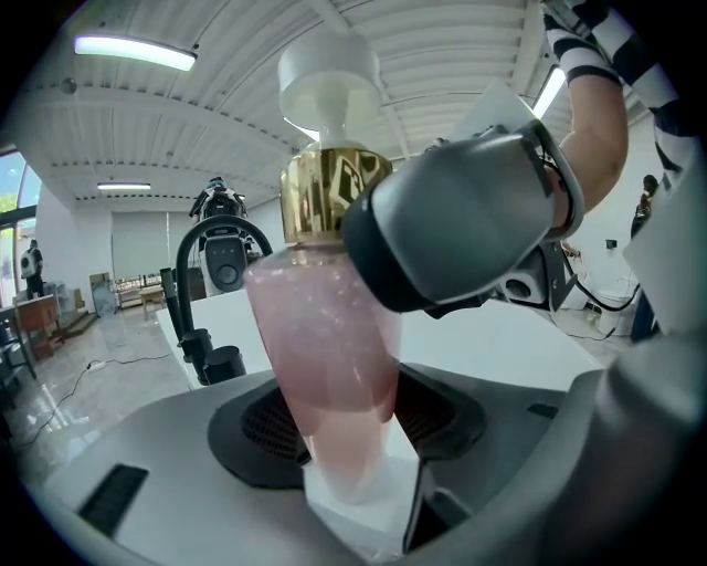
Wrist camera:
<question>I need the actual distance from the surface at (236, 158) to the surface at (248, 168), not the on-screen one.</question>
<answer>1.5 feet</answer>
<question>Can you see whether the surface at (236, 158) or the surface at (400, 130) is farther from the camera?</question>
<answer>The surface at (236, 158)</answer>
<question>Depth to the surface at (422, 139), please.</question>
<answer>7.5 feet</answer>
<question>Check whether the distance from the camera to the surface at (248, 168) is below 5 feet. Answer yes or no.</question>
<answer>No</answer>
